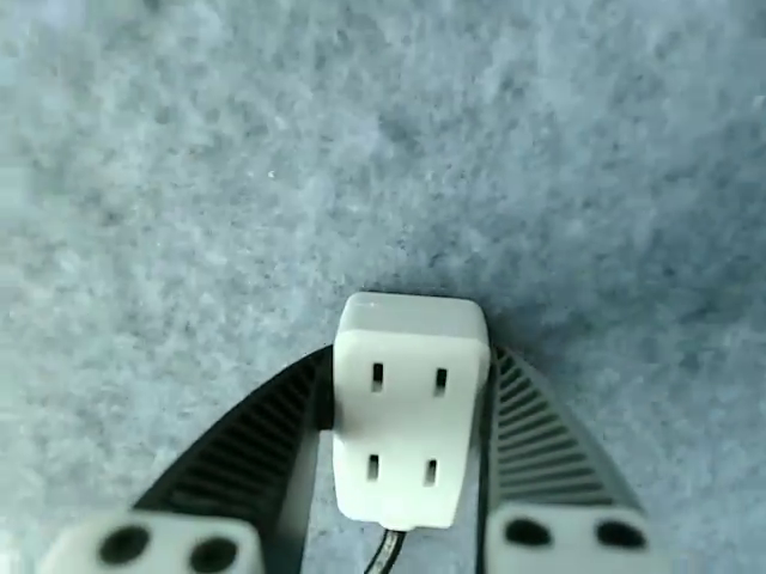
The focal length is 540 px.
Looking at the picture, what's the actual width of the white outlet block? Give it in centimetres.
About 3 cm
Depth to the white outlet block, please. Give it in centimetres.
About 11 cm
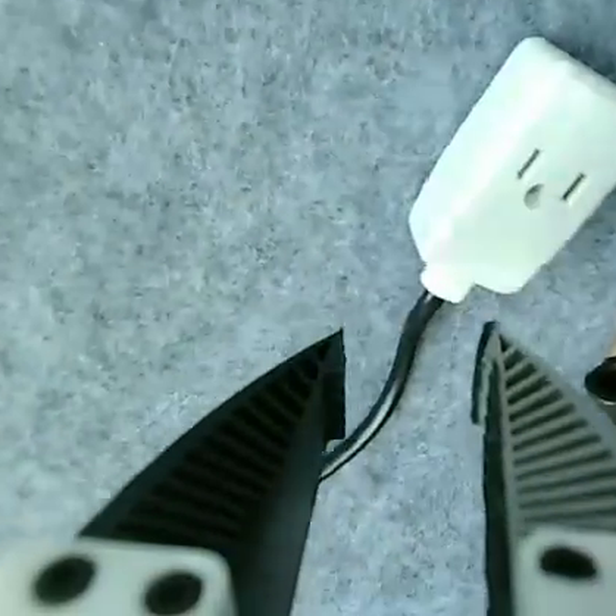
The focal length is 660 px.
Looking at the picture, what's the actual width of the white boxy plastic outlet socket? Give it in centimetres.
About 3 cm
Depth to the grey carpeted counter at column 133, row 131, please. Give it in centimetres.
About 13 cm
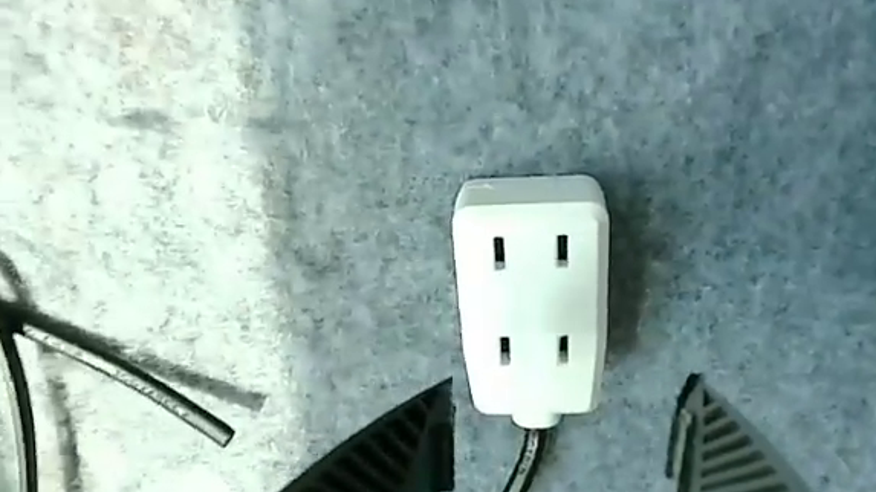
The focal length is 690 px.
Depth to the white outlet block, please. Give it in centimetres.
About 14 cm
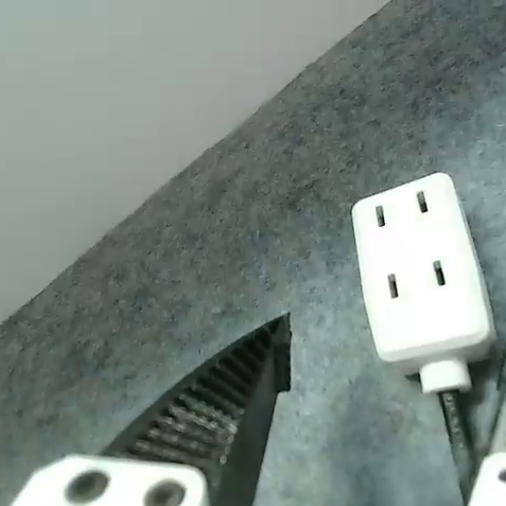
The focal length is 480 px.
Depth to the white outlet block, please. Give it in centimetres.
About 11 cm
